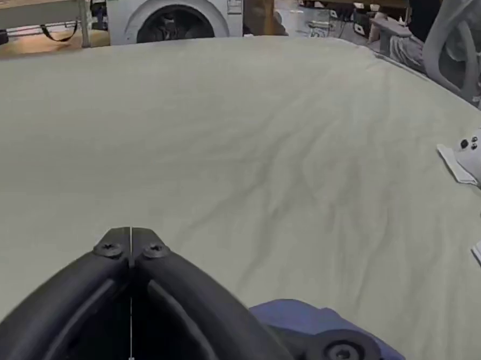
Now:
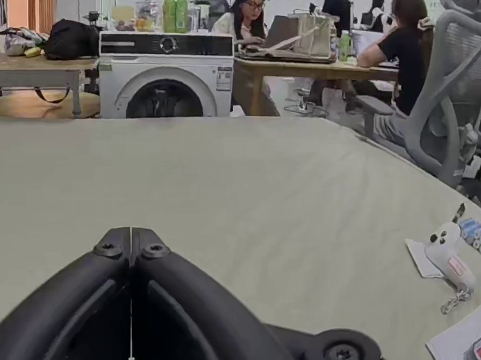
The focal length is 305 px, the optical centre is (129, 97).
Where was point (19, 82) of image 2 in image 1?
[25, 22]
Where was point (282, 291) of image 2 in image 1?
[318, 190]
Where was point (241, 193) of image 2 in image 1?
[262, 99]
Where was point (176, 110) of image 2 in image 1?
[186, 37]
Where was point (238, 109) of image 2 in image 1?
[250, 35]
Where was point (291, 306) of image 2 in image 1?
[330, 205]
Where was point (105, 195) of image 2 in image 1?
[121, 107]
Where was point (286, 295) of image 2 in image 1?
[323, 193]
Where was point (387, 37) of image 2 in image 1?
out of view
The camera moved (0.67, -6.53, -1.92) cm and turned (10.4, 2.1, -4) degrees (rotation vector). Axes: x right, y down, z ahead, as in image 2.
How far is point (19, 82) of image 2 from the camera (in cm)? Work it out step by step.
Match in image 1: (25, 22)
Lens distortion: too large to triangulate
Depth ≈ 118.3 cm
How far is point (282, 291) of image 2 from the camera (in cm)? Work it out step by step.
Match in image 1: (318, 190)
Lens distortion: too large to triangulate
Depth ≈ 28.8 cm
